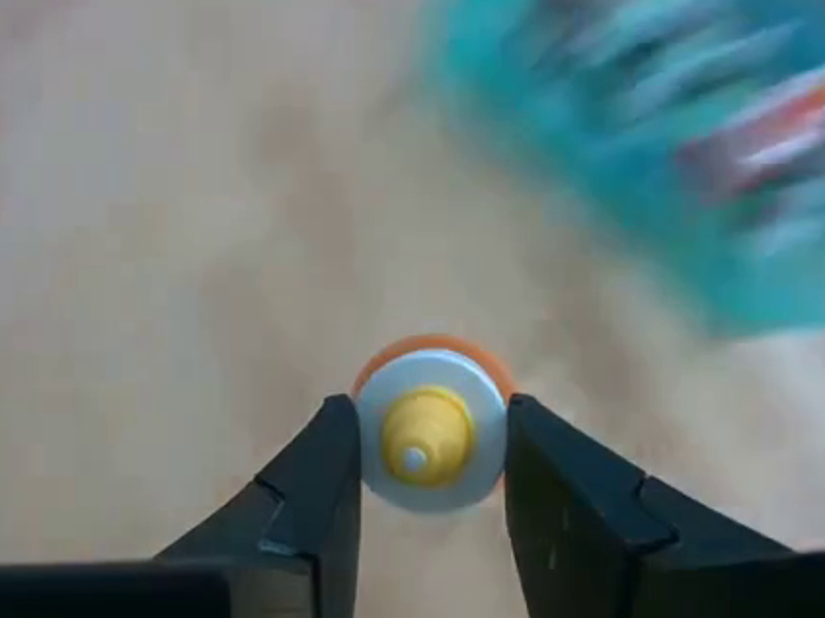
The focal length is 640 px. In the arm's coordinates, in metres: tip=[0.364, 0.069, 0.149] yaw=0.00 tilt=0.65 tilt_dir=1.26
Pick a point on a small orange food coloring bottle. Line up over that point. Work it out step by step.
Small orange food coloring bottle: at (430, 441)
Spot straight below the gripper: (446, 433)
Offset right in the image ≈ -0.007 m
Offset up in the image ≈ -0.003 m
Image right, in the arm's axes = (cos(yaw), sin(yaw)) = (cos(0.00), sin(0.00)) = (1.000, 0.000)
Image up, in the arm's axes = (-sin(yaw), cos(yaw)) = (0.000, 1.000)
Move = offset right × image right + offset up × image up = -0.007 × (1.000, 0.000) + (-0.003) × (0.000, 1.000) = (-0.007, -0.003) m
New position = tip + move = (0.364, 0.069) + (-0.007, -0.003) = (0.357, 0.066) m
Length of the move = √((-0.007)² + (-0.003)²) = 0.008 m
Lined up before moving (within 0.02 m)? 0.008 < 0.02, so yes
